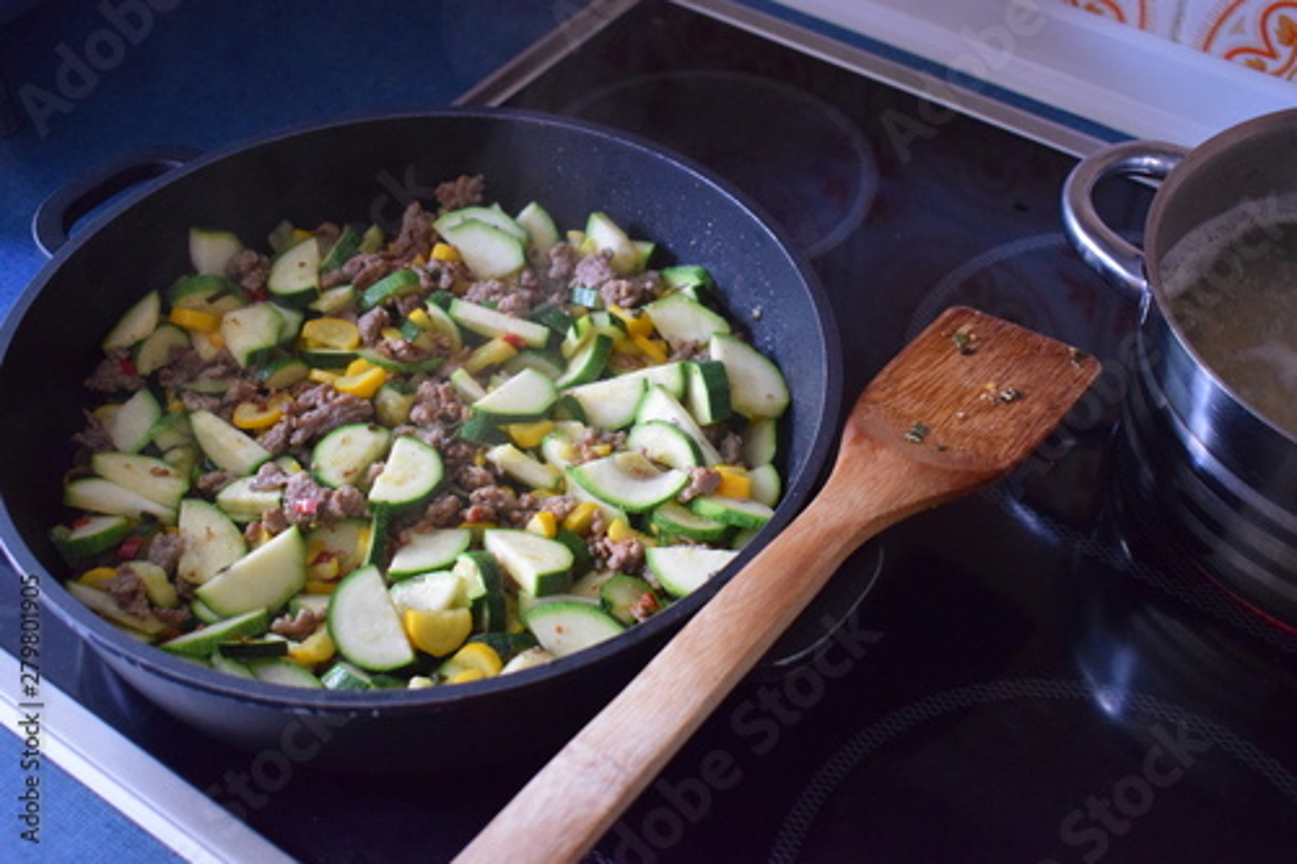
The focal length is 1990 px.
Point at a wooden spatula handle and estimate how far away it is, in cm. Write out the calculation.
Location: (696, 668)
Endpoints: (504, 860), (904, 460)
Apparent size = √((904 - 504)² + (860 - 460)²) = 566 px
Actual size ≈ 16.5 cm
Distance from the camera = focal length · actual size / apparent size = 1990 · 16.5 / 566 = 58.0 cm
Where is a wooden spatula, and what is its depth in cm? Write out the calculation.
Location: (867, 491)
Endpoints: (457, 860), (1038, 336)
Apparent size = √((1038 - 457)² + (860 - 336)²) = 782 px
Actual size ≈ 25.2 cm
Distance from the camera = focal length · actual size / apparent size = 1990 · 25.2 / 782 = 64.1 cm
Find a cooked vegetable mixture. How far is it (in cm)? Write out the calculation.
Location: (416, 447)
Endpoints: (68, 494), (784, 400)
Apparent size = √((784 - 68)² + (494 - 400)²) = 722 px
Actual size ≈ 26.0 cm
Distance from the camera = focal length · actual size / apparent size = 1990 · 26.0 / 722 = 71.7 cm
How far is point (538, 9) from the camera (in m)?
0.99
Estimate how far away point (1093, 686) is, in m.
0.66
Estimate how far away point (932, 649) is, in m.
0.67
